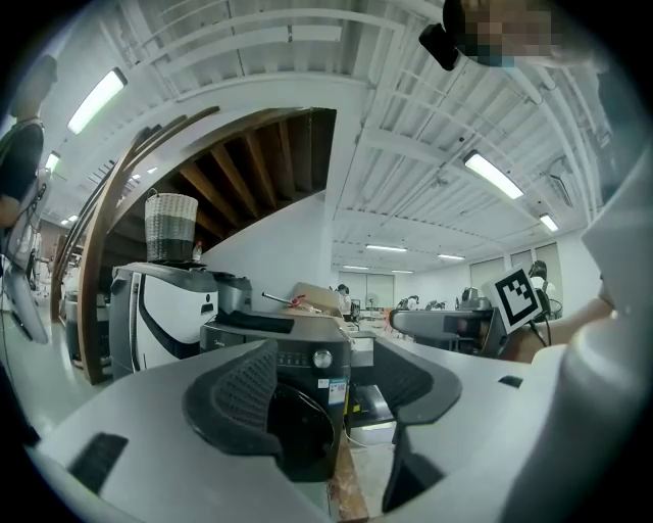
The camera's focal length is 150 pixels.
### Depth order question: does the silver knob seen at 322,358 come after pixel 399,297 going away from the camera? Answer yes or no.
No

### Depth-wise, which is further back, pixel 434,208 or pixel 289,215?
I'd go with pixel 434,208.

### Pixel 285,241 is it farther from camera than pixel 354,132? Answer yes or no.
Yes

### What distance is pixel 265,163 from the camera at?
Estimated at 4.5 ft.

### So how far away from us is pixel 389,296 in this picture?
18.7 ft.

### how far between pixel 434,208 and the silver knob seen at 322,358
10.7 ft

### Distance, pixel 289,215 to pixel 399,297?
They're about 17.6 ft apart.

